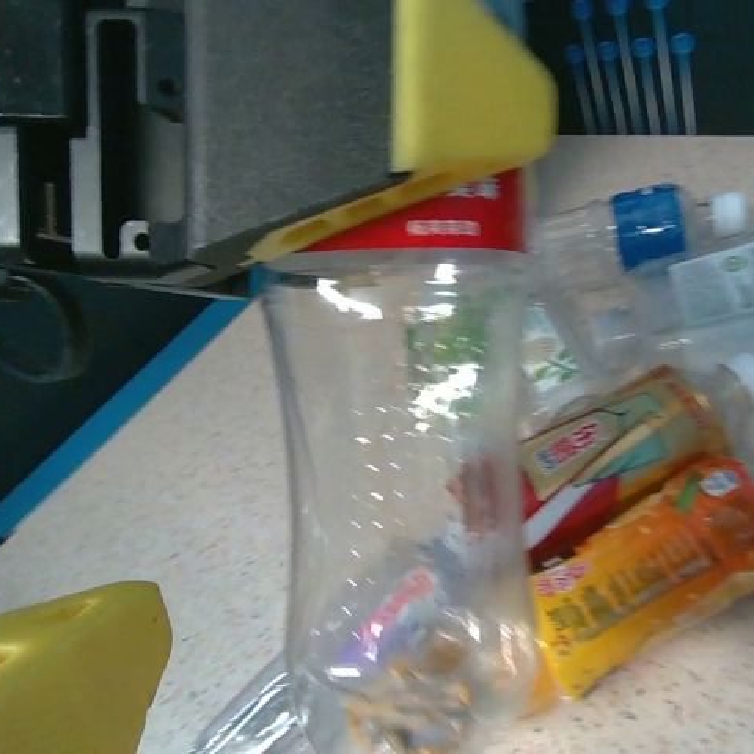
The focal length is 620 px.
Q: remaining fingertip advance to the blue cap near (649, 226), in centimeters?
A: 36.6 cm
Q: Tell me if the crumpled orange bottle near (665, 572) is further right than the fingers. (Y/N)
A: Y
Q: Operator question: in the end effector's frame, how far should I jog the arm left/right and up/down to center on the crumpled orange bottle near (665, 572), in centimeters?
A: 8.7 cm right, then 11.9 cm down
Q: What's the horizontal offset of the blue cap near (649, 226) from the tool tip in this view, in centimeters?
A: 12.9 cm right
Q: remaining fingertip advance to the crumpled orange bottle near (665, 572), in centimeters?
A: 13.4 cm
